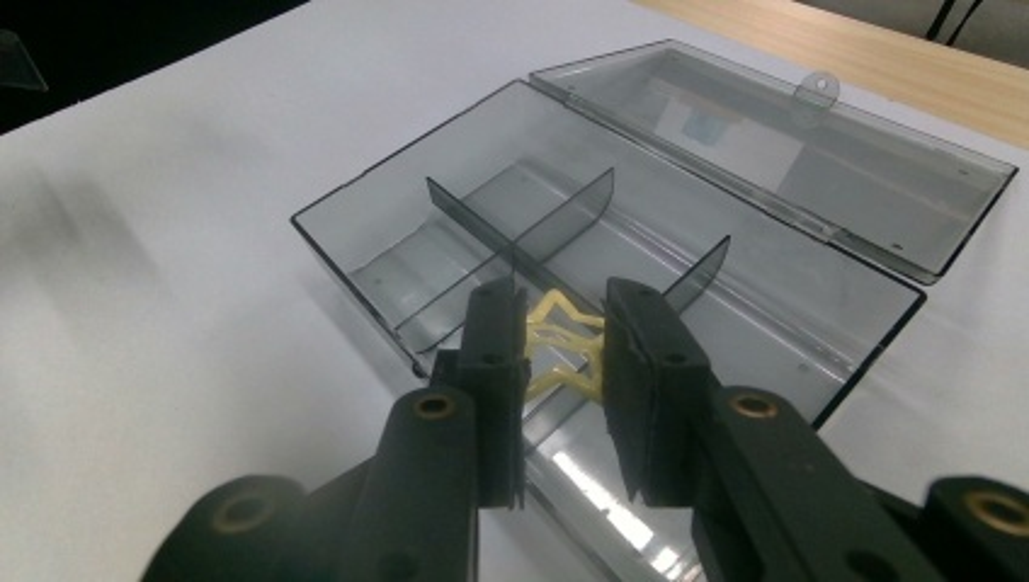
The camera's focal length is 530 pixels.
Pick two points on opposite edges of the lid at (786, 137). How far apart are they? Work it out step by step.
Physical span ≈ 20.0 cm
Edges: (619, 54), (971, 230)
Span in pixels = √((971 - 619)² + (230 - 54)²) = 394 px
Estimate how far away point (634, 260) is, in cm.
22.4
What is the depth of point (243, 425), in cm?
20.4
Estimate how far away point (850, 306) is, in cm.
17.5
